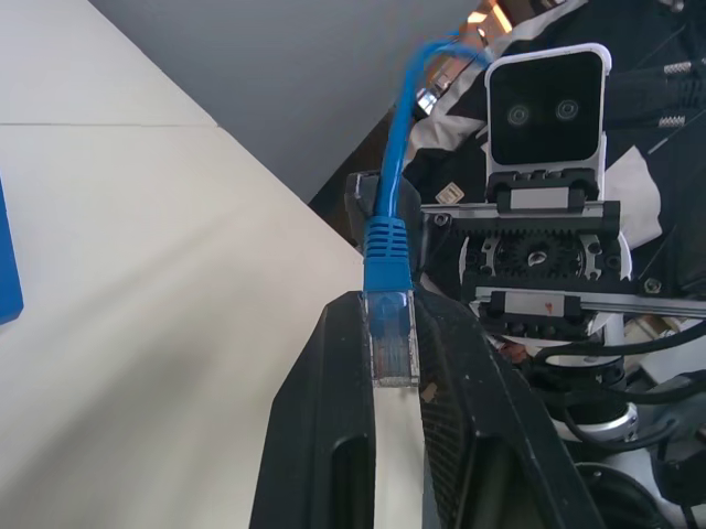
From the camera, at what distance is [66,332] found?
22.1 centimetres

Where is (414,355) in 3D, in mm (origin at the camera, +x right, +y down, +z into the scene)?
(12, 17, 85)

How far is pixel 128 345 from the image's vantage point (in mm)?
244

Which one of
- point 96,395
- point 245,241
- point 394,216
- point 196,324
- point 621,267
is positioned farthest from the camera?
point 245,241

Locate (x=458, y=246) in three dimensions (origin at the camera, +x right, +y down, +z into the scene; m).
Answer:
(0.042, -0.008, 0.173)

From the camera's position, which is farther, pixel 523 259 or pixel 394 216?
pixel 523 259

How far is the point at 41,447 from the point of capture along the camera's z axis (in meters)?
0.177

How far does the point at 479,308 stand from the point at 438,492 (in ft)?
0.355

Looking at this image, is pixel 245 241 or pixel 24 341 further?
pixel 245 241

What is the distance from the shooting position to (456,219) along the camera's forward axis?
174 mm

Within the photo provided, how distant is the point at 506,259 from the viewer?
16.8 cm

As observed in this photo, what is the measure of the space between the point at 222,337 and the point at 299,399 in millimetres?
255

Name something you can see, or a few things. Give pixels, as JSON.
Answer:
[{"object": "cable", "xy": [388, 236]}]

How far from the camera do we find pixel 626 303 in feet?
0.497

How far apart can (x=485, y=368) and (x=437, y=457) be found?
0.056 ft

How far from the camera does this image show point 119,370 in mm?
229

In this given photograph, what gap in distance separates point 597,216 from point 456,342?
0.111 meters

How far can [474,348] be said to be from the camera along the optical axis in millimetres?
72
